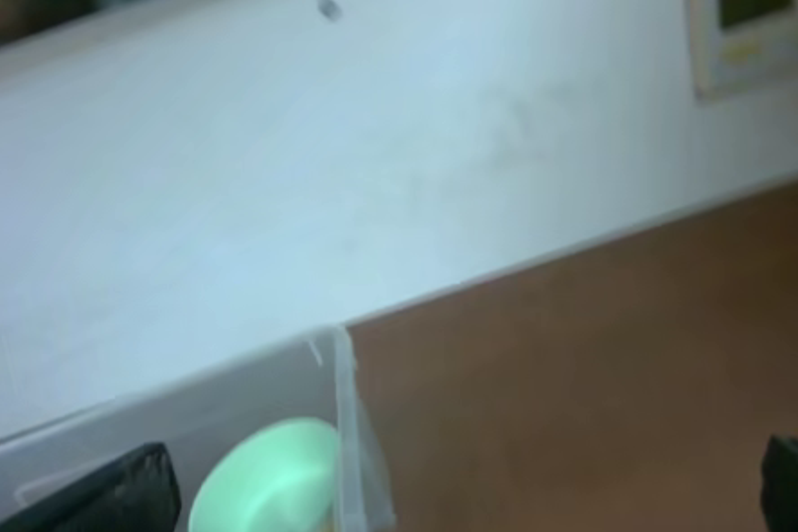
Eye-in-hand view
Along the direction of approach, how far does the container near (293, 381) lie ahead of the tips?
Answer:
About 0.301 meters, forward only.
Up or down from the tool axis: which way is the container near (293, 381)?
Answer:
Shift down.
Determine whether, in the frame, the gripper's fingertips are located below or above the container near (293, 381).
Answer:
The gripper's fingertips appear below the container near (293, 381) in the frame.
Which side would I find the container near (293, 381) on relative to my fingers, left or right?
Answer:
Left.
